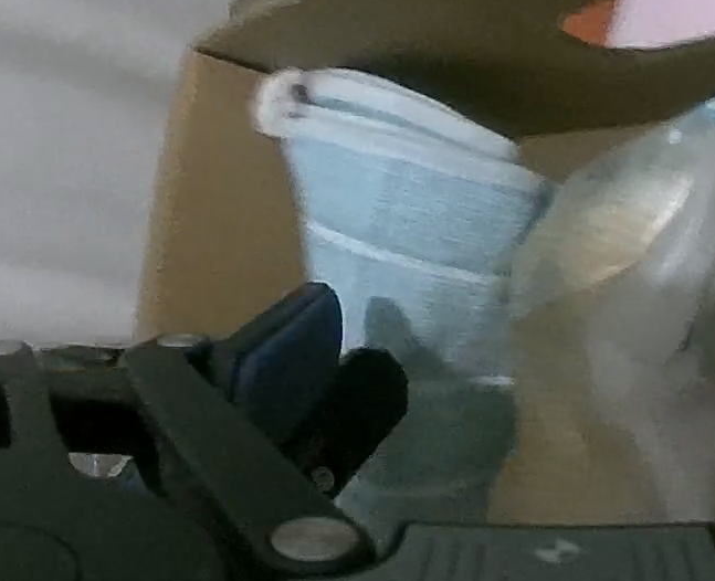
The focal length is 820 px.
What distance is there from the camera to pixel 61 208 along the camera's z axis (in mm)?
1179

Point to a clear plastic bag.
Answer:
(645, 225)

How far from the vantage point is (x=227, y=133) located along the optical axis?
7.74 inches

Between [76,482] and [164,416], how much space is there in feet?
0.04

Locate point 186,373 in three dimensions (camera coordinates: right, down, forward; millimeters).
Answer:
(-19, 10, 92)

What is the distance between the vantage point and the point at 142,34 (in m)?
1.24

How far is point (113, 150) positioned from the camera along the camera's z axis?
121.7cm

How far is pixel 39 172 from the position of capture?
3.820 feet

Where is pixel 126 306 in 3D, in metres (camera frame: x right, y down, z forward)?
(-0.347, 0.033, 1.224)

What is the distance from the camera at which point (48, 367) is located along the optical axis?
0.09 metres

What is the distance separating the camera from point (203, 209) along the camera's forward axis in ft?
0.65

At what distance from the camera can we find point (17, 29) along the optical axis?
115.0 centimetres
